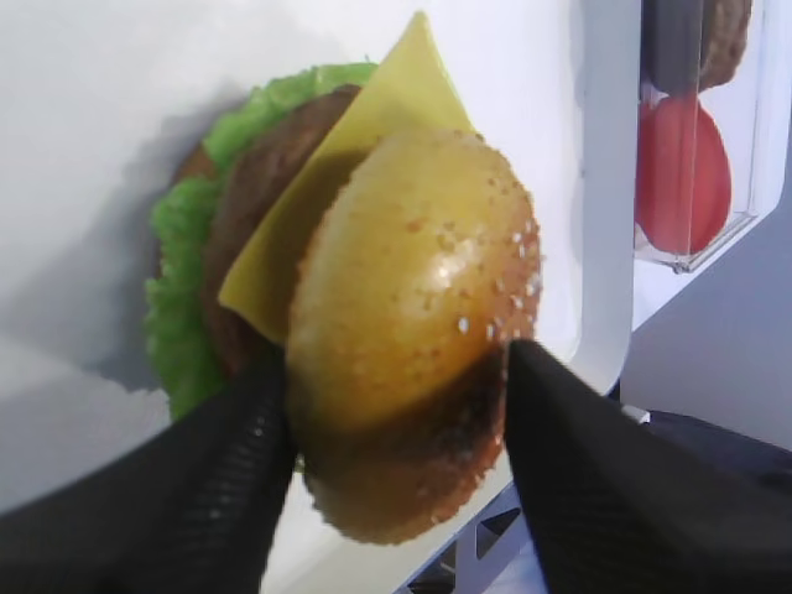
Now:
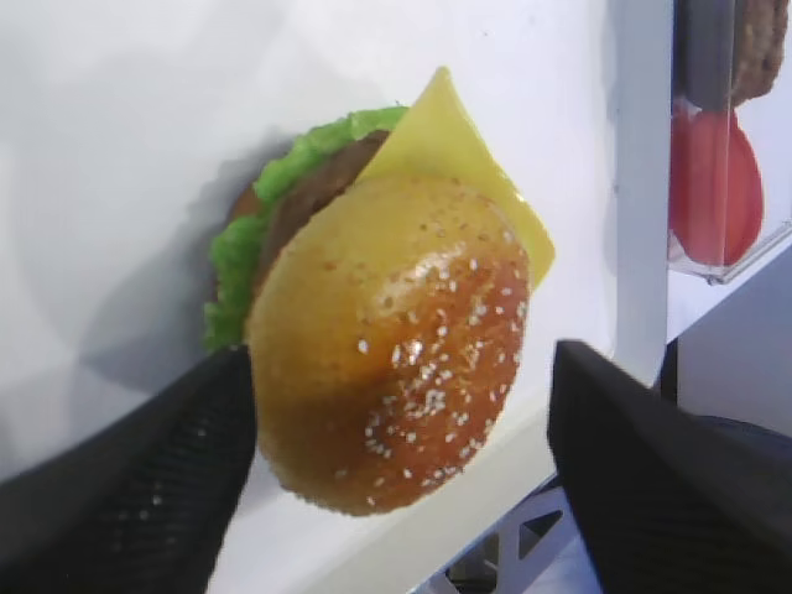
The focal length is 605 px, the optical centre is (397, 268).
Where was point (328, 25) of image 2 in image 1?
out of view
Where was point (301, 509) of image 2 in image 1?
hidden
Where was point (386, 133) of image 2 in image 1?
[357, 87]
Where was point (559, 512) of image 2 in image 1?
[517, 510]
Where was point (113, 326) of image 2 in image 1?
[33, 305]
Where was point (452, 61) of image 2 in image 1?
hidden
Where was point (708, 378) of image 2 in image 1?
[650, 375]
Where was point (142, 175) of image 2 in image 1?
[70, 127]
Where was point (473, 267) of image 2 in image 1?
moved
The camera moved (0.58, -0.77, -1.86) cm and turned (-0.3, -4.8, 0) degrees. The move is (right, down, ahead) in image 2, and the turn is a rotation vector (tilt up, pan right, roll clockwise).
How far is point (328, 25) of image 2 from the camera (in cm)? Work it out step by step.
In image 1: out of view, so can't triangulate
Depth ≈ 19.2 cm
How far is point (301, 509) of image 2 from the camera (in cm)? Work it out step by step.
In image 1: hidden, so can't triangulate
Depth ≈ 21.8 cm
